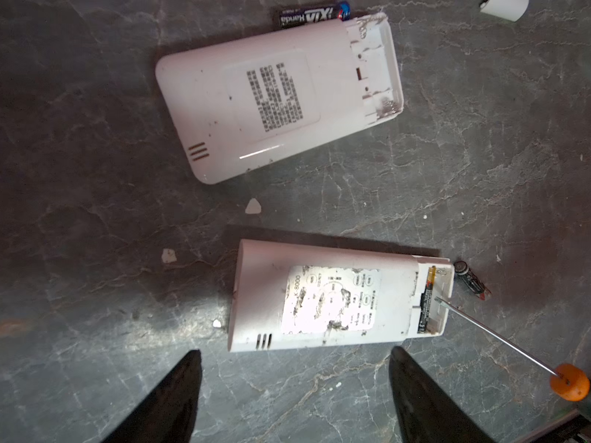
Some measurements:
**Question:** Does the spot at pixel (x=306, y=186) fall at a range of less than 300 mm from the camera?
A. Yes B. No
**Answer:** A.

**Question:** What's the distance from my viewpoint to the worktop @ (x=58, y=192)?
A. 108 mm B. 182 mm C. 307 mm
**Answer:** A.

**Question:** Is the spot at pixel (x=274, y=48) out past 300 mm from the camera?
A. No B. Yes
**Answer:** A.

